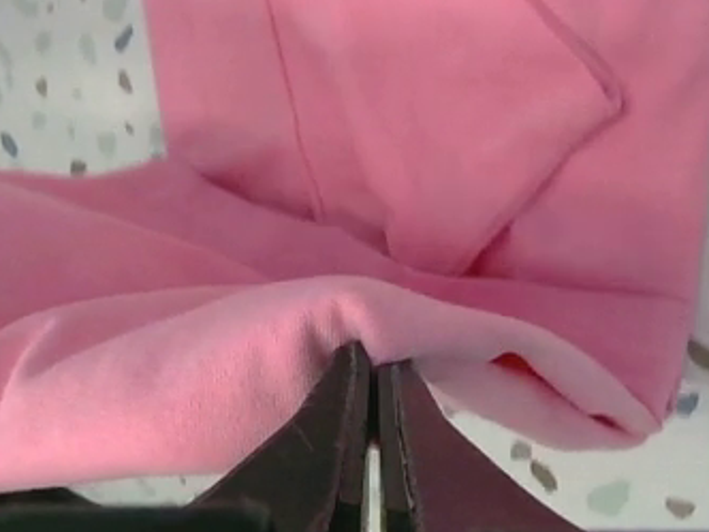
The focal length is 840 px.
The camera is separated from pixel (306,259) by 29.5 cm.
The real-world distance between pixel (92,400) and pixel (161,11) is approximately 23.4 cm.
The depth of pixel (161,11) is 35.0 cm.
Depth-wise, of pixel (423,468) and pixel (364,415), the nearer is pixel (423,468).
